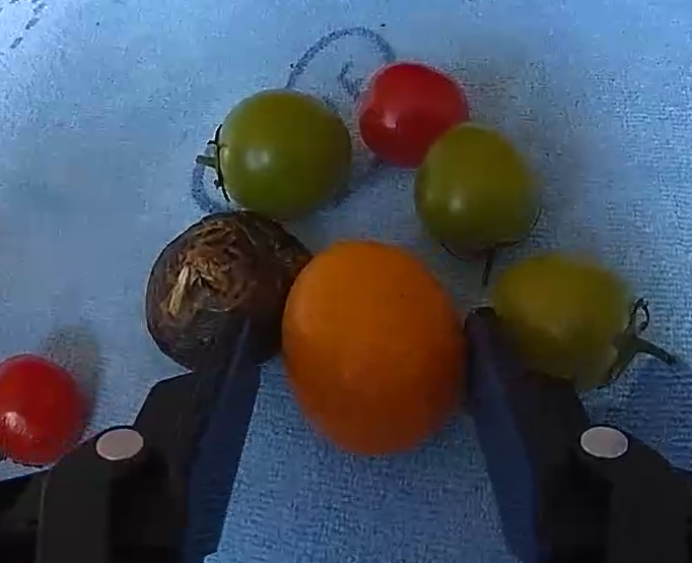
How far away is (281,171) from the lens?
0.147 metres

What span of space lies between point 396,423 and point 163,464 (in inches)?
1.74

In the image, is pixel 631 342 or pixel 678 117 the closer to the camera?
pixel 631 342

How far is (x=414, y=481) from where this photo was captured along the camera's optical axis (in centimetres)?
12.7

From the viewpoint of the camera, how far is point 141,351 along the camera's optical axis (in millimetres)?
156

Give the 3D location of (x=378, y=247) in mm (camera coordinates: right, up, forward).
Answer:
(6, 7, 123)

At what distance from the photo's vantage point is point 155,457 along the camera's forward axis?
0.080m

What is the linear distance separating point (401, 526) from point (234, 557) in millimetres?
36

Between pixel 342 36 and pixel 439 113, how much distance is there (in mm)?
71

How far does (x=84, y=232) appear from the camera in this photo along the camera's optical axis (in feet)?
0.594

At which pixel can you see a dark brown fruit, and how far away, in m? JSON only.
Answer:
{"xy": [217, 287], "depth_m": 0.134}

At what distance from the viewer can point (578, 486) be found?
0.245ft

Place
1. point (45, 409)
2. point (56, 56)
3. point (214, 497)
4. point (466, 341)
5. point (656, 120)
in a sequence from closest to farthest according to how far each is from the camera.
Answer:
point (214, 497), point (466, 341), point (45, 409), point (656, 120), point (56, 56)

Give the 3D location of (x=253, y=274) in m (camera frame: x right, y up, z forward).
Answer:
(-0.020, 0.001, 0.136)

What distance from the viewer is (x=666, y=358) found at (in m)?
0.125

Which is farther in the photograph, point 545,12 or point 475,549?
point 545,12

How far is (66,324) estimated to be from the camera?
16.5 centimetres

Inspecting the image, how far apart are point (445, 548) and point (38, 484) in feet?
0.256
